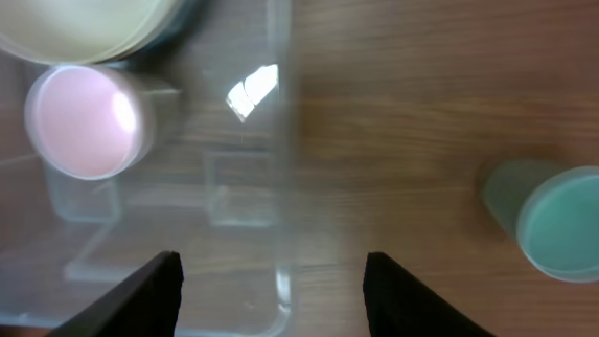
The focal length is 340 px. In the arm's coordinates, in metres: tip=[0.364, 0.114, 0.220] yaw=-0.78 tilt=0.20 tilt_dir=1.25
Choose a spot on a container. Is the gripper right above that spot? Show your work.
Container: pixel (100, 110)
Where the gripper would land: (290, 123)
Offset right in the picture ≈ -0.126 m
Offset up in the picture ≈ 0.024 m
Picture right, in the arm's axes = (cos(yaw), sin(yaw)) = (cos(-0.78), sin(-0.78)) = (0.711, -0.703)
Picture up, in the arm's axes = (-sin(yaw), cos(yaw)) = (0.703, 0.711)
Move = offset right × picture right + offset up × picture up = -0.126 × (0.711, -0.703) + 0.024 × (0.703, 0.711) = (-0.073, 0.106) m
Target = tip + move = (0.364, 0.114) + (-0.073, 0.106) = (0.291, 0.220) m
Length of the move = √((-0.073)² + 0.106²) = 0.129 m
Lined up (within 0.02 m)? 0.129 ≥ 0.02, so no
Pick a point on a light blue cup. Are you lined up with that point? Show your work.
Light blue cup: pixel (543, 196)
Where the gripper would land: (290, 123)
Offset right in the picture ≈ 0.172 m
Offset up in the picture ≈ -0.029 m
Picture right, in the arm's axes = (cos(yaw), sin(yaw)) = (cos(-0.78), sin(-0.78)) = (0.711, -0.703)
Picture up, in the arm's axes = (-sin(yaw), cos(yaw)) = (0.703, 0.711)
Move = offset right × picture right + offset up × picture up = 0.172 × (0.711, -0.703) + (-0.029) × (0.703, 0.711) = (0.102, -0.142) m
Target = tip + move = (0.364, 0.114) + (0.102, -0.142) = (0.466, -0.028) m
Length of the move = √(0.102² + (-0.142)²) = 0.175 m
Lined up (within 0.02 m)? 0.175 ≥ 0.02, so no
